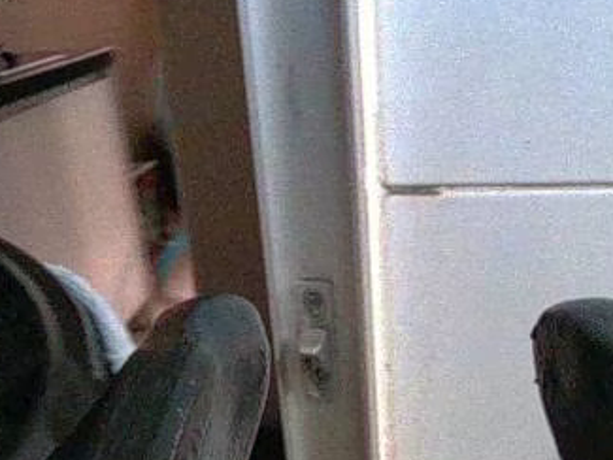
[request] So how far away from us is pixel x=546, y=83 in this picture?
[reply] 11.9 in
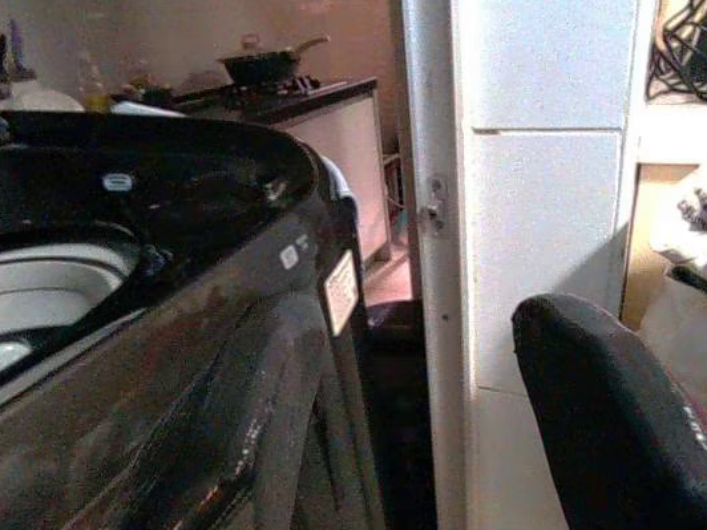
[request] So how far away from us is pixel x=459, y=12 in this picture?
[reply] 17.4 in
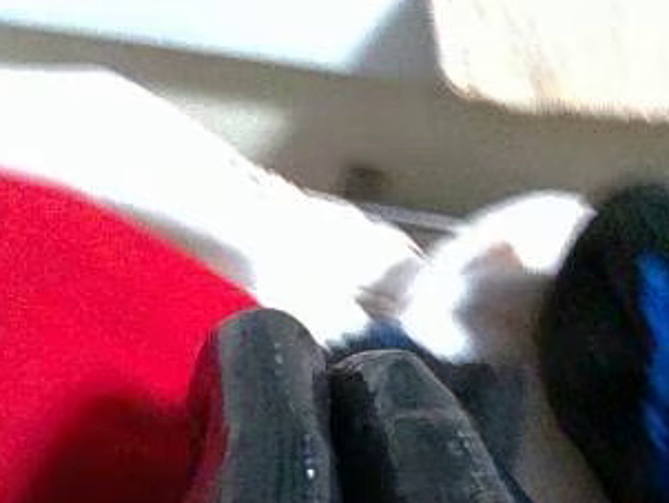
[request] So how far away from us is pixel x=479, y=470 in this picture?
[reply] 2.7 in
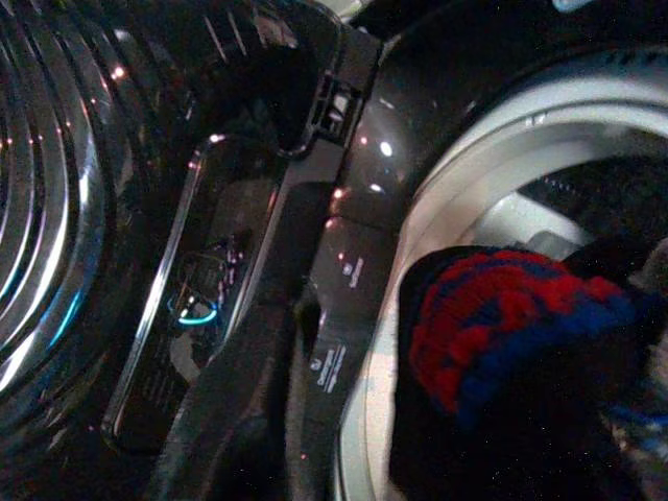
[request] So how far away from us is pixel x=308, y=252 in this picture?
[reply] 15.1 in
